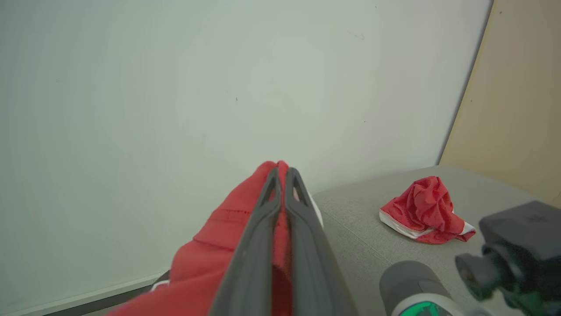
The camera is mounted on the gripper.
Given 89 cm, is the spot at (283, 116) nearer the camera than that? Yes.
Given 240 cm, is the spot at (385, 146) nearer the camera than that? Yes.
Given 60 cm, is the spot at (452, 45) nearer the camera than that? No.
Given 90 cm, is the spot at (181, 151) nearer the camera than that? Yes.
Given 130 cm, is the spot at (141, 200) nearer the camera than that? Yes.
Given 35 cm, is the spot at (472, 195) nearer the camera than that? No.
